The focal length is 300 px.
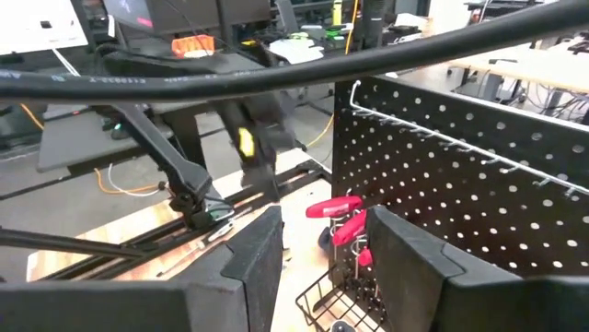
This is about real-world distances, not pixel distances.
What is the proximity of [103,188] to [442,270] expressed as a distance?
100.49 inches

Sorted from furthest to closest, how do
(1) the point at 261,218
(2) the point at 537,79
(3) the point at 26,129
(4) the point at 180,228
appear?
1. (3) the point at 26,129
2. (2) the point at 537,79
3. (4) the point at 180,228
4. (1) the point at 261,218

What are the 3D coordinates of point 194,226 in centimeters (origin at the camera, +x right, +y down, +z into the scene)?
(-25.4, 14.4, 71.4)

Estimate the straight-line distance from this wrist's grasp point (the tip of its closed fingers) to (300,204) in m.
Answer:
0.69

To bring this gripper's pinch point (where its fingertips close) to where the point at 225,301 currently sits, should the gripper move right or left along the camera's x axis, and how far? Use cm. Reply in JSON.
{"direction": "left", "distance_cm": 2.2}

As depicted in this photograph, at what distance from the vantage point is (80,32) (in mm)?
2191

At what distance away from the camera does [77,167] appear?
0.84 metres

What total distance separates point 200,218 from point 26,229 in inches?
75.72

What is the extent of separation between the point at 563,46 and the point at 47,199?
4.04 metres

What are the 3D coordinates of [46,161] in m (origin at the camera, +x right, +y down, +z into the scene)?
(-0.704, -0.012, 0.816)

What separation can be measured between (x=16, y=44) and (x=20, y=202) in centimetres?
109.7

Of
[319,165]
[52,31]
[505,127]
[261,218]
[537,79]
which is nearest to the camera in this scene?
[261,218]

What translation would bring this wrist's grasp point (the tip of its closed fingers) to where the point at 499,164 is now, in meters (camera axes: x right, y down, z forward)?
(0.162, -0.020, 0.147)

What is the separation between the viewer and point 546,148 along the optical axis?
228 mm

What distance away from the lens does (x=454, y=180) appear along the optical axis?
0.30 meters

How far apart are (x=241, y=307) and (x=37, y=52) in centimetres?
304.6

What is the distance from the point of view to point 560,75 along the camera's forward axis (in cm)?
179.0

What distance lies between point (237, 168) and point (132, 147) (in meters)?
1.53

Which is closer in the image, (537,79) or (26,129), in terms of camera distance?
(537,79)

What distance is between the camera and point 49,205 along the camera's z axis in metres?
2.05

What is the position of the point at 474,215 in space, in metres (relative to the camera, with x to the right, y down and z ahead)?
(0.172, 0.049, 0.294)

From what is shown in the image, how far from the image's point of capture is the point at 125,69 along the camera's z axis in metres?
0.52

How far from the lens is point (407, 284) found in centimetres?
7.4

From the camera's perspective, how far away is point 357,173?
40.4cm

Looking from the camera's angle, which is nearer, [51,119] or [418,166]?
[418,166]

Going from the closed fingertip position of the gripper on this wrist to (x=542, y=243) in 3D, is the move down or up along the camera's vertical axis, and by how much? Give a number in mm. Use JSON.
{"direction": "down", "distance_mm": 47}

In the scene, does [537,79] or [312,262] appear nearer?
[312,262]
